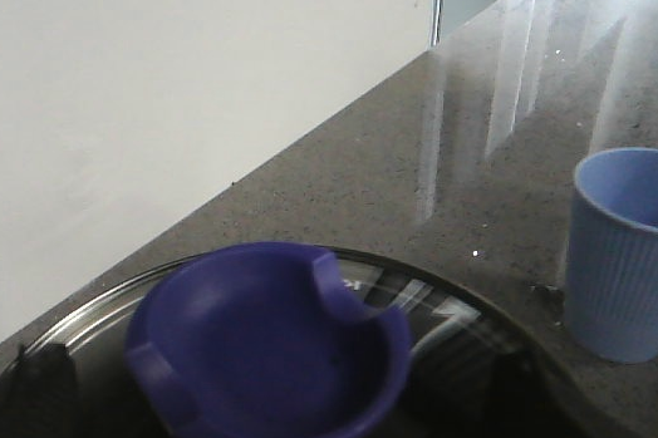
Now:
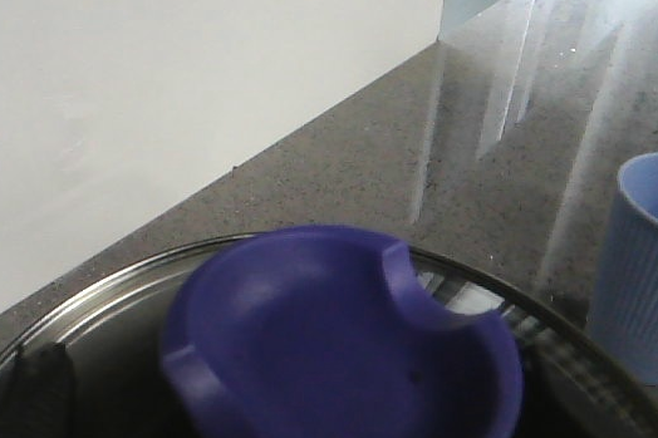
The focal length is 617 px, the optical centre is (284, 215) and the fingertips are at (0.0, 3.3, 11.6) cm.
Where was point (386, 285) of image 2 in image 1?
[316, 288]
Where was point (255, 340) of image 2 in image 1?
[207, 337]
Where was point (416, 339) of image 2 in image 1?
[336, 330]
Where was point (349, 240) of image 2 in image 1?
[286, 253]
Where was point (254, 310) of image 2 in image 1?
[207, 313]
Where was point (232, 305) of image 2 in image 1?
[189, 311]
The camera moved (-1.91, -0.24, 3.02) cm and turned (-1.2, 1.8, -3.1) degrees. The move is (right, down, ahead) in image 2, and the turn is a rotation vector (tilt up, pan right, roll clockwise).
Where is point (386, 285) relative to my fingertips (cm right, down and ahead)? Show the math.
Same point in image 1: (316, 288)
Lens distortion: small
Without the rotation = (316, 288) rotated by (1.2, -1.8, 3.1) degrees = (293, 276)
Parallax in x = 293 - 386 = -93 px
Pixels from centre = 293 - 284 = 9 px
Depth = (focal length * move right - pixels from centre * move ahead) / parallax = (617 * (-1.91) - 9 * 3.02) / (-93) = (-1178.47 - 27.18) / (-93) = -1205.65 / (-93) = 13.0 cm
Right of the camera = (x - centre x) * depth / focal length = (386 - 284) * 13.0 / 617 = 2.1 cm
Down from the camera = (y - centre y) * depth / focal length = (285 - 215) * 13.0 / 617 = 1.5 cm
From the fingertips = (right, down, depth) - fingertips = (2.1, 1.5, 13.0) - (0.0, 3.3, 11.6) = (2.1, -1.8, 1.4) cm
Between the fingers? no
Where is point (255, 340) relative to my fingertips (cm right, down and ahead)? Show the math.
Same point in image 1: (207, 337)
Lens distortion: small
Without the rotation = (207, 337) rotated by (1.2, -1.8, 3.1) degrees = (181, 319)
Parallax in x = 181 - 255 = -74 px
Pixels from centre = 181 - 284 = -103 px
Depth = (focal length * move right - pixels from centre * move ahead) / parallax = (617 * (-1.91) - (-103) * 3.02) / (-74) = (-1178.47 - (-311.06)) / (-74) = -867.41 / (-74) = 11.7 cm
Right of the camera = (x - centre x) * depth / focal length = (255 - 284) * 11.7 / 617 = -0.5 cm
Down from the camera = (y - centre y) * depth / focal length = (340 - 215) * 11.7 / 617 = 2.4 cm
From the fingertips = (right, down, depth) - fingertips = (-0.5, 2.4, 11.7) - (0.0, 3.3, 11.6) = (-0.5, -0.9, 0.1) cm
Between the fingers? yes
